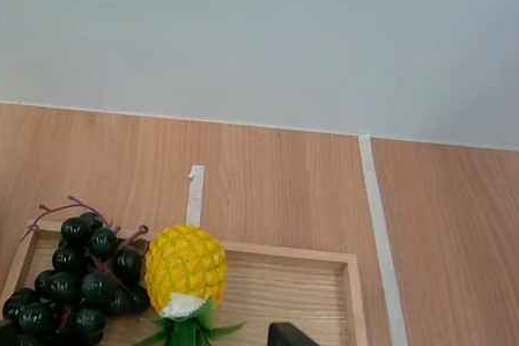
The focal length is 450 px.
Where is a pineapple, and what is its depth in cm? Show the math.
Location: (184, 269)
Edge pixels: (145, 270), (227, 263)
Size in pixels = √((227 − 145)² + (270 − 263)²) = 82 px
True size ≈ 5.6 cm
Depth = focal length × true size / size in pixels = 450 × 5.6 / 82 = 30.7 cm
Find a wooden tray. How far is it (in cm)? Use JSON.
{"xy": [305, 296], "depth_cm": 34.7}
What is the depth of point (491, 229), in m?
0.399
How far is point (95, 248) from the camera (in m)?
0.312
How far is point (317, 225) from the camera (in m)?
0.393
